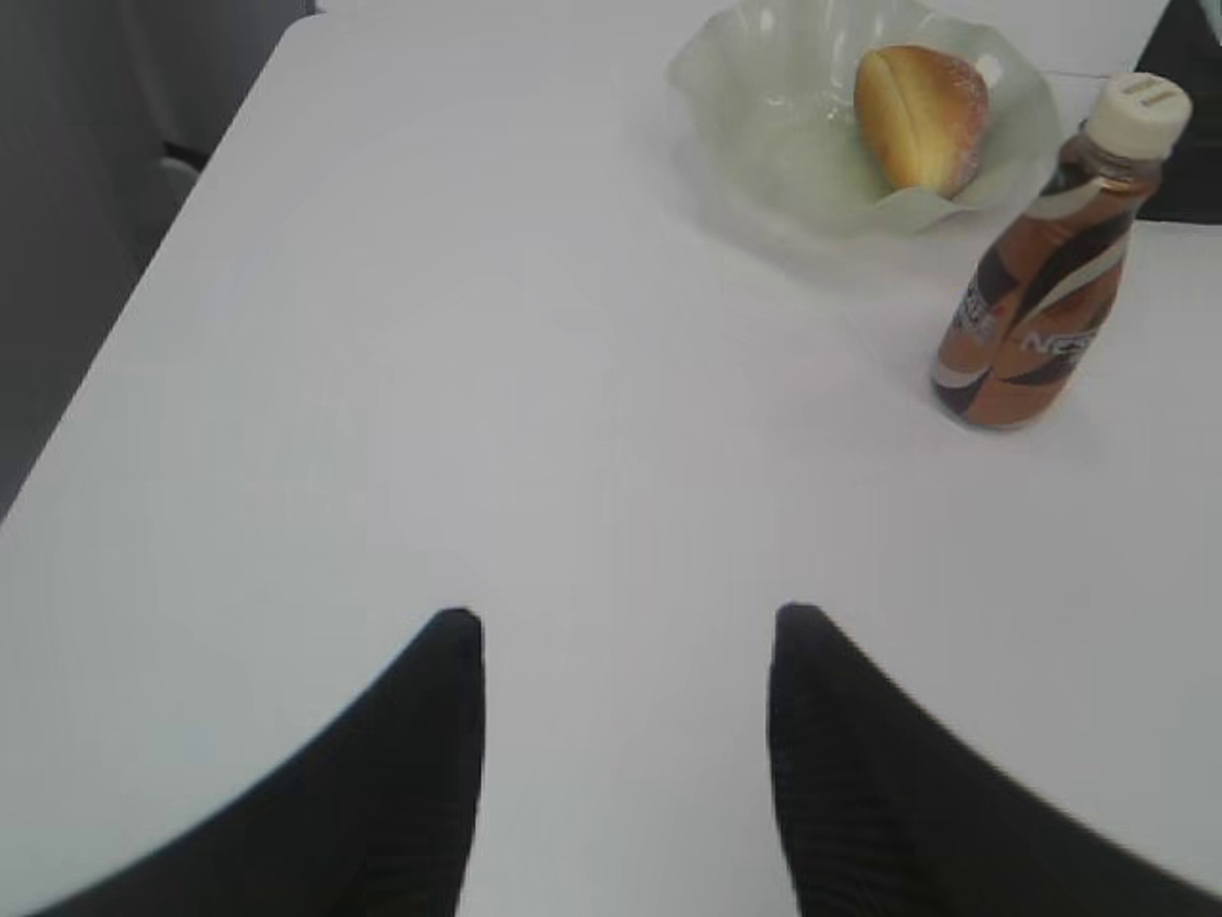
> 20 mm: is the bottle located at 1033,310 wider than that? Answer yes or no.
yes
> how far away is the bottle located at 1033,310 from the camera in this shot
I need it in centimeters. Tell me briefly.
The bottle located at 1033,310 has a depth from the camera of 39.3 cm.
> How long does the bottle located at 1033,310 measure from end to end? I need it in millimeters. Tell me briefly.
The physical length of the bottle located at 1033,310 comes to roughly 163 mm.
